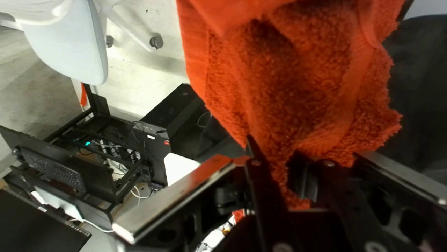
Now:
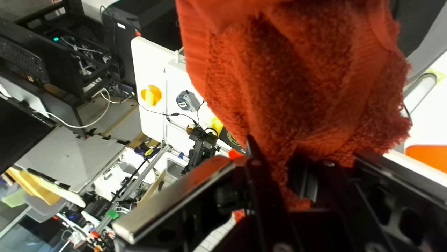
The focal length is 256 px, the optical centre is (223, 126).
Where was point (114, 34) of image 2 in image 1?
[144, 143]
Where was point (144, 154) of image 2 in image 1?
out of view
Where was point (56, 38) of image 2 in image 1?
[87, 142]
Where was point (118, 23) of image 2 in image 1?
[147, 135]
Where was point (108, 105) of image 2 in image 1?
[137, 200]
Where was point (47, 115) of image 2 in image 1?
[83, 222]
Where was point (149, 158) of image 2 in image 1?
out of view
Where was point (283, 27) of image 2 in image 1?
moved
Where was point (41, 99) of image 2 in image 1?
[77, 207]
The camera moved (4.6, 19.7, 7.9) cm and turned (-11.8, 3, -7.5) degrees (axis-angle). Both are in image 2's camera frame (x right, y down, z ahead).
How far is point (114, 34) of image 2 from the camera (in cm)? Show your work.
Same point in image 1: (144, 143)
Lens distortion: small
Corrected for the turn = (144, 143) rotated by (11.8, -3, 7.5) degrees = (130, 78)
Parallax in y = 78 - 34 = 44 px
Pixels from centre = 78 - 126 = -48 px
Depth = (focal length * move down - pixels from centre * move ahead) / parallax = (256 * 19.7 - (-48) * 7.9) / 44 = (5043.2 - (-379.2)) / 44 = 5422.4 / 44 = 123.2 cm
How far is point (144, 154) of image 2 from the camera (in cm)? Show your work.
Same point in image 1: out of view, so can't triangulate
Estimated depth ≈ 132.1 cm
